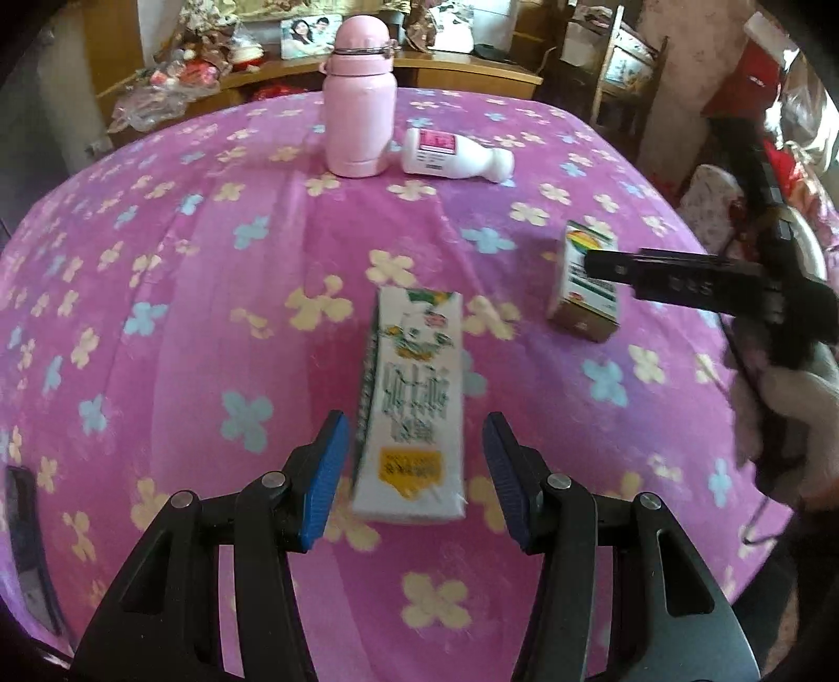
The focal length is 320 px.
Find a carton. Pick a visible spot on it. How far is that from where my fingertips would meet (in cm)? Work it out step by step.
Where the fingertips would meet: at (414, 427), depth ≈ 13.1 cm
Carton: at (412, 404), depth ≈ 14.4 cm
Forward = object depth - fingertip depth = 14.4 - 13.1 = 1.3 cm
Right of the fingertips ≈ -0.1 cm
Down from the fingertips ≈ -0.7 cm
Straight-line distance = sqrt(forward^2 + right^2 + down^2) = sqrt(1.3^2 + (-0.1)^2 + (-0.7)^2) = 1.5 cm
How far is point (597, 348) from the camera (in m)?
0.214
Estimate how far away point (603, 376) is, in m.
0.202
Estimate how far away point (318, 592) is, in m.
0.123
